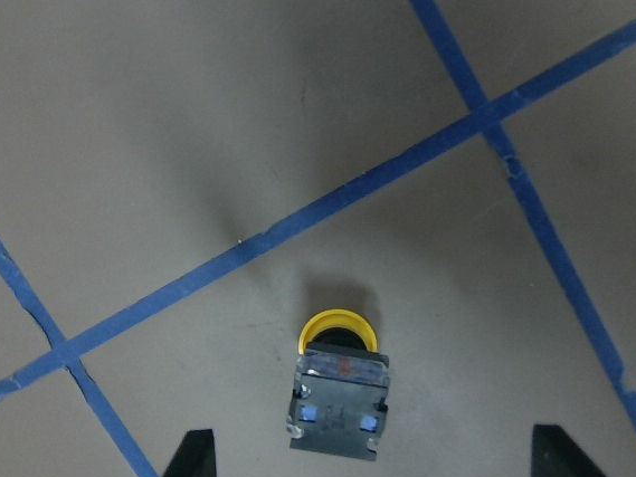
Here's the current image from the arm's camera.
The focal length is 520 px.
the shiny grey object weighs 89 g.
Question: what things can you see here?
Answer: a yellow ring with a dark middle, a shiny grey blocky object, blue lines and two dark gripper tips.

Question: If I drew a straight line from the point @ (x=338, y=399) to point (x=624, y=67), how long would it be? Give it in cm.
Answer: About 19.9 centimeters

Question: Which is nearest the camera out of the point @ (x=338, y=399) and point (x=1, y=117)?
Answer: The point @ (x=338, y=399)

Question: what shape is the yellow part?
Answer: round, like a ring

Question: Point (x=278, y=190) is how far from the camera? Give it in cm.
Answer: About 25.1 centimeters

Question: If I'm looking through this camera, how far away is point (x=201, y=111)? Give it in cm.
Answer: About 24.8 centimeters

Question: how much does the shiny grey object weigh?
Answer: 89 g

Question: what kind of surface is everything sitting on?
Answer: it's a plain greyish surface with blue lines crossing it.

